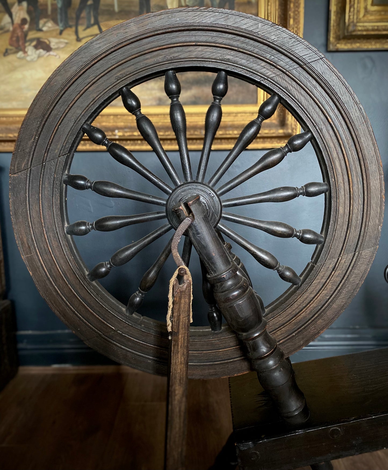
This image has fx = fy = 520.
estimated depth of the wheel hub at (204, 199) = 27.1 in.
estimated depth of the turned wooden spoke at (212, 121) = 27.6 in.
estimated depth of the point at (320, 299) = 28.3 in.
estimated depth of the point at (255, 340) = 26.3 in.
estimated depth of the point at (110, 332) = 28.8 in.
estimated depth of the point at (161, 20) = 26.7 in.
